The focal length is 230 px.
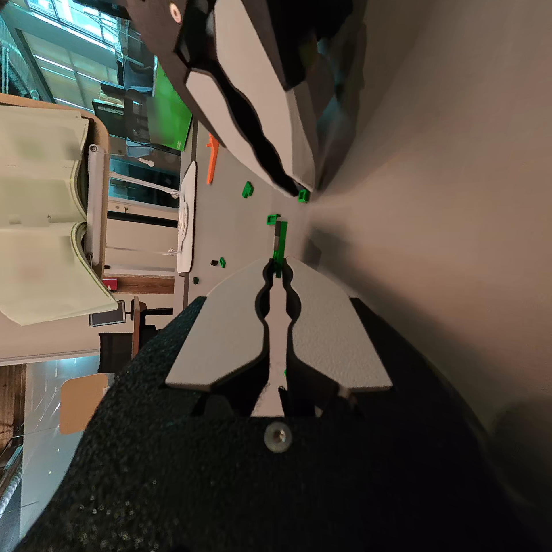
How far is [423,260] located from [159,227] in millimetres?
4070

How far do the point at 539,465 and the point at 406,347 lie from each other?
0.149 feet

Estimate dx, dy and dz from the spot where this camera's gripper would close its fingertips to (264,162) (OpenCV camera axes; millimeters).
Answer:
(-7, -64, 4)

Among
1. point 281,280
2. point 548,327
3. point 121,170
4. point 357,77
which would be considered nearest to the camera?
point 548,327

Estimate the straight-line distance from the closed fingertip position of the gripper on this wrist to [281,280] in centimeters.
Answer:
4.2

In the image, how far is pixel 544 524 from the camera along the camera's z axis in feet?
0.21

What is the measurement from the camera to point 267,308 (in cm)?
10.9

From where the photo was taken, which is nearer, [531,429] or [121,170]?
[531,429]

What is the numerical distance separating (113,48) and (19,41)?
1.37 meters

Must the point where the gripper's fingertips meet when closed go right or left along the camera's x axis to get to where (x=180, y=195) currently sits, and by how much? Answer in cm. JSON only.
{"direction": "left", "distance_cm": 22.4}

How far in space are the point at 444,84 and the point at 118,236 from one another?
13.253 feet

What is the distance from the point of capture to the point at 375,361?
0.07 metres

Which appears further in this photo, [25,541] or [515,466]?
[515,466]

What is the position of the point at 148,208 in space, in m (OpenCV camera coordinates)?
(-1.947, -1.031, 3.528)

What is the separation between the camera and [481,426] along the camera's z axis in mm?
77

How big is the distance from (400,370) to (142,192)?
4.30 metres

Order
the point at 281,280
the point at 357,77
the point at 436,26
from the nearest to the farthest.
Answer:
the point at 436,26 < the point at 357,77 < the point at 281,280

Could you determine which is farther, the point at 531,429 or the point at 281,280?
the point at 281,280

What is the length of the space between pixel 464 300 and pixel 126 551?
4.22 inches

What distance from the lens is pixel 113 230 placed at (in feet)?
10.87

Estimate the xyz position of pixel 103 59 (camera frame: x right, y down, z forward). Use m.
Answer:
(-3.330, -4.187, 4.482)

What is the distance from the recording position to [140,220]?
1456mm

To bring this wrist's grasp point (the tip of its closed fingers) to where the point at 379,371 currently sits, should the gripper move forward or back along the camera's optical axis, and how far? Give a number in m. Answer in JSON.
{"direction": "back", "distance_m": 0.077}

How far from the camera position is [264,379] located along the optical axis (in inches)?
3.00

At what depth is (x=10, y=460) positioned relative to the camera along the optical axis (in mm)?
2974

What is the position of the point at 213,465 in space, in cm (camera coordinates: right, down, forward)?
(-1.2, 3.7, 4.5)

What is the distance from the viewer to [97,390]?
5.077ft
